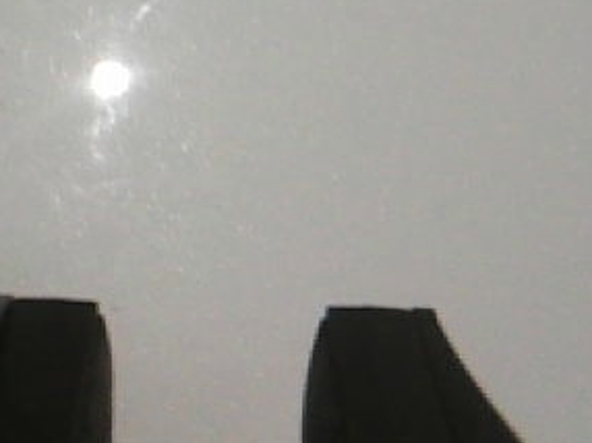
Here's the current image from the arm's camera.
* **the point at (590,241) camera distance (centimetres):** 28.5
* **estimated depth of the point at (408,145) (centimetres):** 29.1
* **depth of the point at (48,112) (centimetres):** 28.5
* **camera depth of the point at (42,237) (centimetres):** 27.1
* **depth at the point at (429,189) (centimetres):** 28.6
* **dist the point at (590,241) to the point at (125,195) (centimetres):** 12.7
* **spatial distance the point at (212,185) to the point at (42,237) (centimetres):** 4.8
